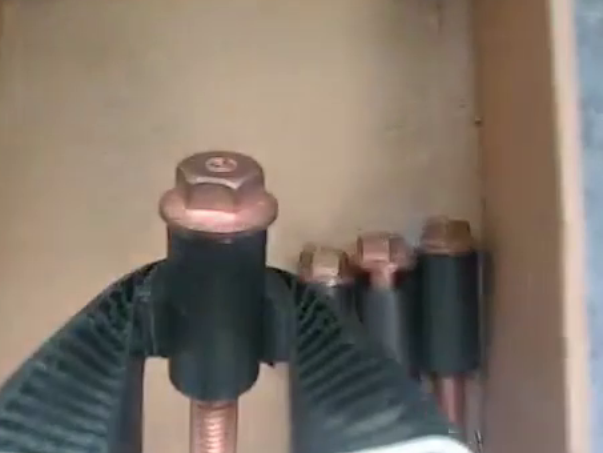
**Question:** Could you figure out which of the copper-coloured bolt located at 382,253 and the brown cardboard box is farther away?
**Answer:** brown cardboard box

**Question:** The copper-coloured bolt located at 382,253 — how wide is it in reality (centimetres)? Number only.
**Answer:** 1.7

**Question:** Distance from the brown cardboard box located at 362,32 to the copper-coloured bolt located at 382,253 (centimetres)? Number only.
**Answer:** 7.9

